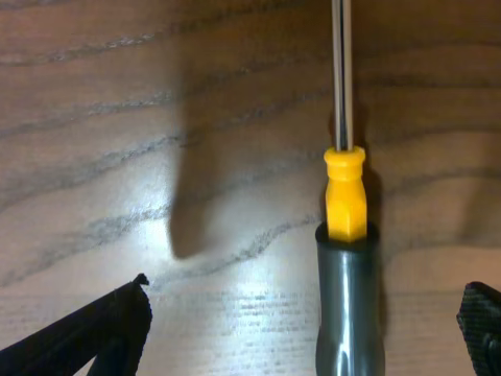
Q: what sideways move puts the gripper in line with the screwdriver at (350, 345)?
A: 15 millimeters to the right
